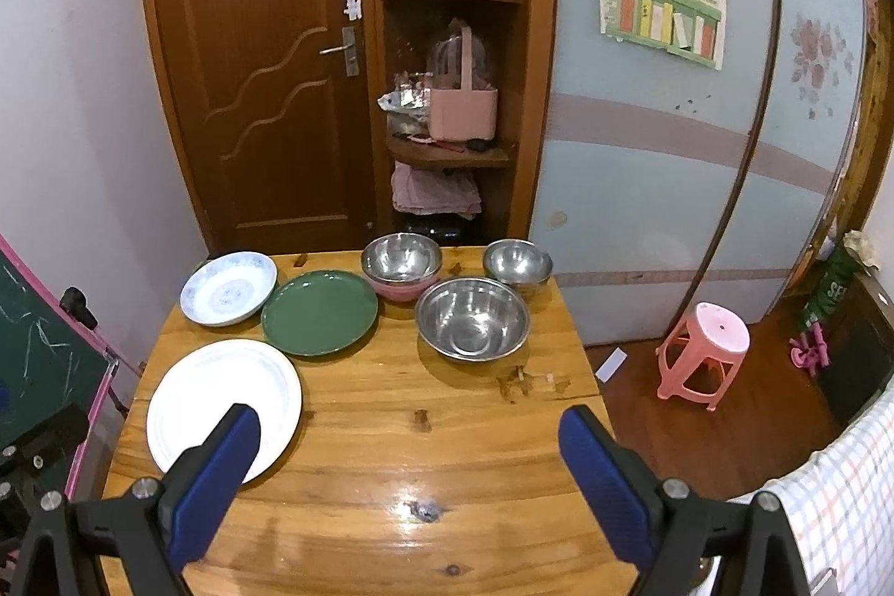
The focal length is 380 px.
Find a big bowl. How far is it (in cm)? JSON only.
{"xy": [472, 317], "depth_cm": 54.2}
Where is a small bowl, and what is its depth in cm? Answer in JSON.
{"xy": [518, 261], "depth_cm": 59.3}
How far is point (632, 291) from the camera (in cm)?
116.7
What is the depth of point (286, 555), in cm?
32.1
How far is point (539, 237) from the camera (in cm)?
99.9
